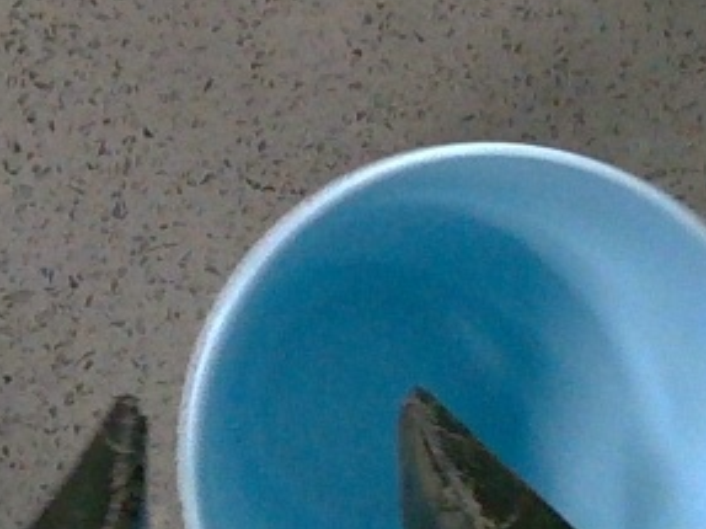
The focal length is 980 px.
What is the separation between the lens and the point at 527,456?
20.9cm

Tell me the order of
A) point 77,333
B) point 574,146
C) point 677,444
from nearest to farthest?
point 677,444, point 77,333, point 574,146

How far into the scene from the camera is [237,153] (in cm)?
21.9

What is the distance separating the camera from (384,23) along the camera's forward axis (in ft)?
0.747

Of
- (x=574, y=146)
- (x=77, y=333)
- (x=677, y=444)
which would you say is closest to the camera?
(x=677, y=444)

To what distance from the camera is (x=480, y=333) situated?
218 mm

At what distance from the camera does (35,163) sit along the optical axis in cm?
21.1

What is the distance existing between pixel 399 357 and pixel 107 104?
0.283ft

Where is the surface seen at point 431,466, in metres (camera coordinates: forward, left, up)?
(0.096, -0.007, -0.019)

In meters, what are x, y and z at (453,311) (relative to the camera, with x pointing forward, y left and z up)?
(0.220, -0.021, -0.010)

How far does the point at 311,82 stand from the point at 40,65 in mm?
62

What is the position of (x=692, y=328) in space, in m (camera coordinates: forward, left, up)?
(0.150, -0.047, -0.009)

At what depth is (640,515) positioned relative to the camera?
0.526 feet

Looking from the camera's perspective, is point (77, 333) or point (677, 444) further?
point (77, 333)

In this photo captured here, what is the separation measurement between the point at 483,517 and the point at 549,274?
0.091m

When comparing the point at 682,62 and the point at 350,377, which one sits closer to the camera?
the point at 350,377

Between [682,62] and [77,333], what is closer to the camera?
[77,333]

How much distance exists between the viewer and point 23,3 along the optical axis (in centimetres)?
21.3

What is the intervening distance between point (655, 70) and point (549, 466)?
9.9cm

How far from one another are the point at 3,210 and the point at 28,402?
43mm

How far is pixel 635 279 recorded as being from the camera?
6.03 inches

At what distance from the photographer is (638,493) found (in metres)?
0.163

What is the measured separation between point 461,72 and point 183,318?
85 millimetres
